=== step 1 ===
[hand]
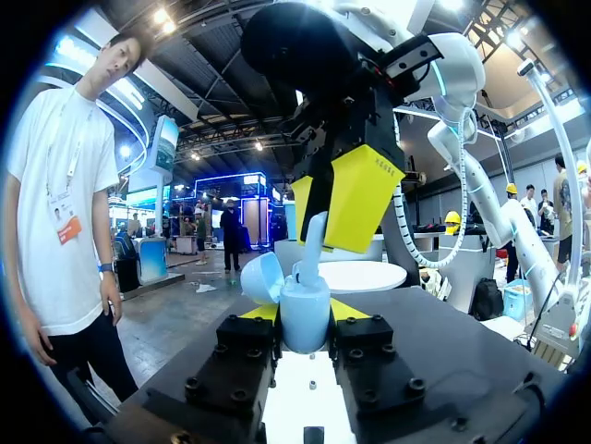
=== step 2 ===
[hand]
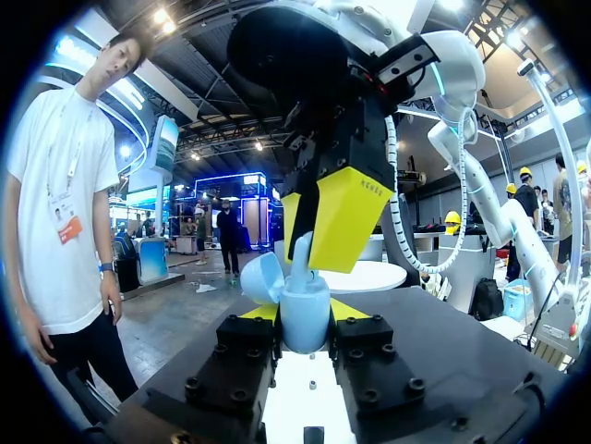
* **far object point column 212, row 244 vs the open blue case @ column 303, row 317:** Point column 212, row 244
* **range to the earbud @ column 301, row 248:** 0.08 meters
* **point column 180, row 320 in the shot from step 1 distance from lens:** 1.49 meters
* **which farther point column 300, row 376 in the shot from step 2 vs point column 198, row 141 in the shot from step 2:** Point column 198, row 141 in the shot from step 2
